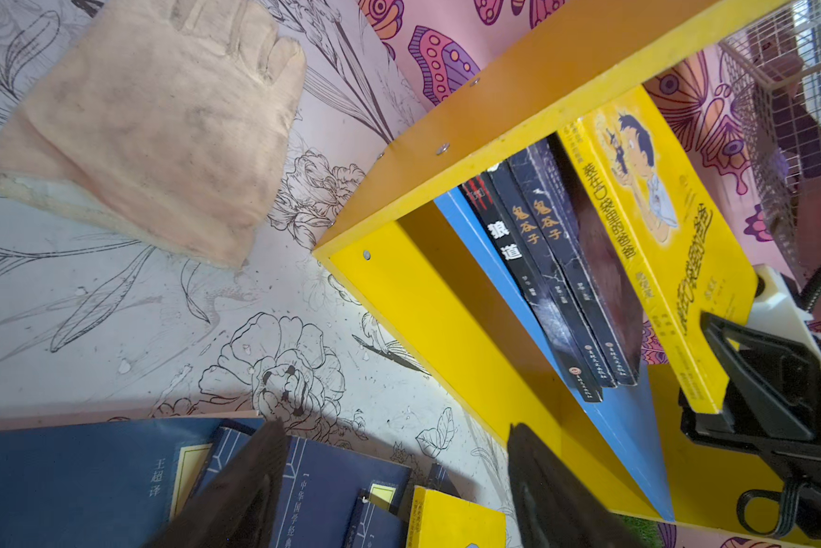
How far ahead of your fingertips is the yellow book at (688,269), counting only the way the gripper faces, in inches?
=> 5.1 inches more.
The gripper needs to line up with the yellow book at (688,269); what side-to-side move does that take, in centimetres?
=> 20.6 centimetres right.
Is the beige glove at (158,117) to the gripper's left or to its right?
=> Going by the photo, left.
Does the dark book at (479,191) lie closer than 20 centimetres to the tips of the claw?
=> Yes.
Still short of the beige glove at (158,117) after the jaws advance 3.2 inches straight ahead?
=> Yes.
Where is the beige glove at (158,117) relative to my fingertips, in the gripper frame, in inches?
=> Move the gripper 6.2 inches left, 2.9 inches up and 6.8 inches forward.
